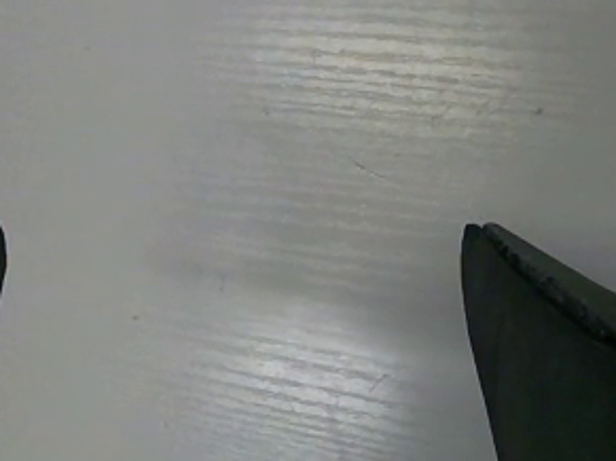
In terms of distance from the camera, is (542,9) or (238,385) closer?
(542,9)

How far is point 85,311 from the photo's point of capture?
268 mm

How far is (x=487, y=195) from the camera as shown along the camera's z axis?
242mm

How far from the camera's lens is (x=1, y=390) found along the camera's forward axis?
276 millimetres

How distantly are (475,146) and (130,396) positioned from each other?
0.132m

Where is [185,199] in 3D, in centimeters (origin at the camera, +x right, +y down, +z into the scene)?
(-3.9, -1.0, 25.9)

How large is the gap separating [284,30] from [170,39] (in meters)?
0.037

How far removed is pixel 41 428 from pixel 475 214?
15.5 centimetres

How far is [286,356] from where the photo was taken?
25.6 centimetres

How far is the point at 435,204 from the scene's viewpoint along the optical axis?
245 mm

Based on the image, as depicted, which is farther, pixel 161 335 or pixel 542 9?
pixel 161 335

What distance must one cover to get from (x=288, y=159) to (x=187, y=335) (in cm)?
6.4

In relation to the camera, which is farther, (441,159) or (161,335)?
(161,335)

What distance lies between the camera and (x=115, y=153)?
0.263 metres

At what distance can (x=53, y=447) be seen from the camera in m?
0.273

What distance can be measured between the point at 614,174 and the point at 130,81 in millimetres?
148

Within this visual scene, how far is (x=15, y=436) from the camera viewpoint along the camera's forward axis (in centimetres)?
27.6

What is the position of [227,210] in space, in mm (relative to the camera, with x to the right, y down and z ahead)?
(-25, -6, 257)

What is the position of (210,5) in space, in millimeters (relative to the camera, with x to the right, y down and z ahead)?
(-31, -71, 253)

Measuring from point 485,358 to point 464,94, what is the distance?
0.117 m

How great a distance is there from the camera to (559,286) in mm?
112
